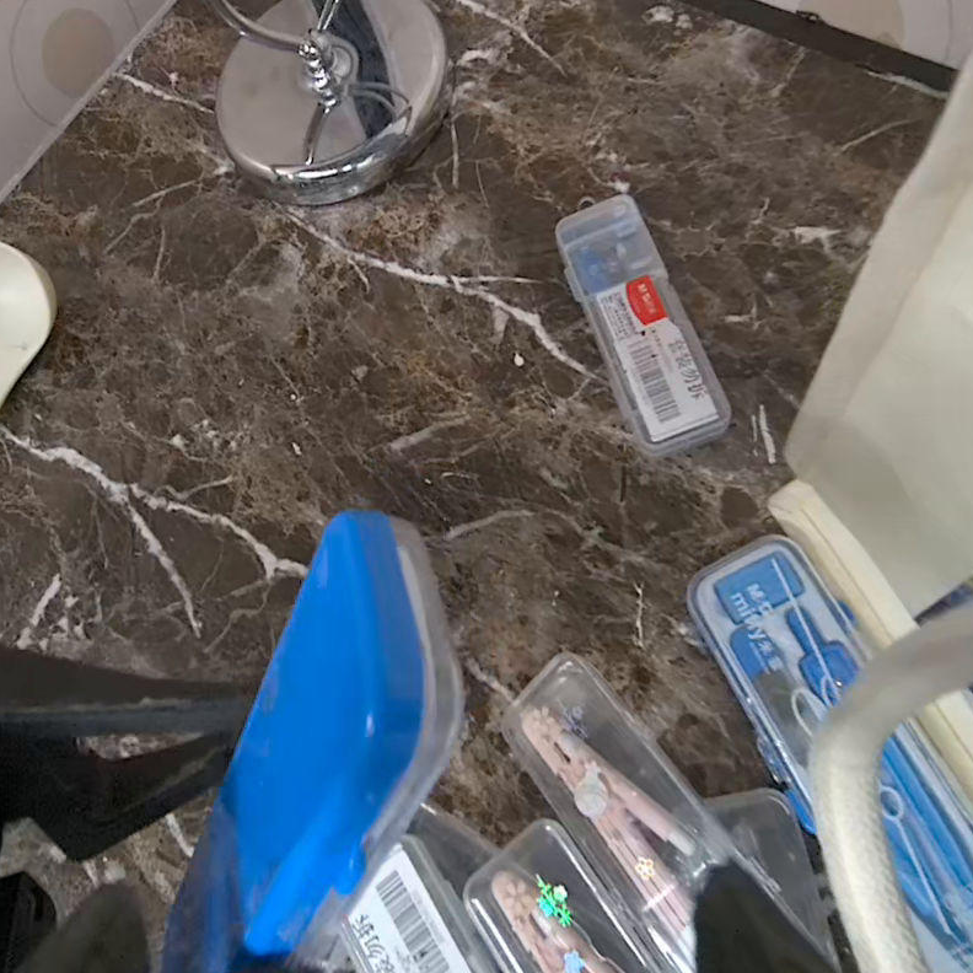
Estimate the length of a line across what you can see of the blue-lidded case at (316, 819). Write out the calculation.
Actual span ≈ 8.0 cm
Opposite edges: (257, 966), (426, 550)
Apparent span = √((426 - 257)² + (966 - 550)²) = 449 px
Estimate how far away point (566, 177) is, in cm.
44.2
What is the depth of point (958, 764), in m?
0.300
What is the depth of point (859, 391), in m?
0.229
